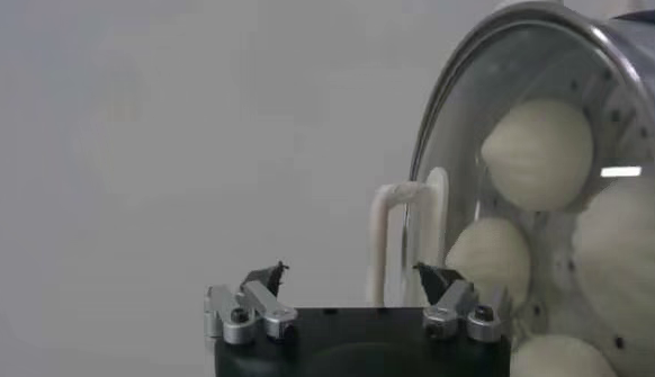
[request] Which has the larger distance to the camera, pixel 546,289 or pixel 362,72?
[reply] pixel 362,72
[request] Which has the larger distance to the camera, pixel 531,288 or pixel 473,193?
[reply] pixel 473,193
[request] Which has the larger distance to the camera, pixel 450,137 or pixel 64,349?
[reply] pixel 64,349
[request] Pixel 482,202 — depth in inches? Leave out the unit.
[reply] 12.8
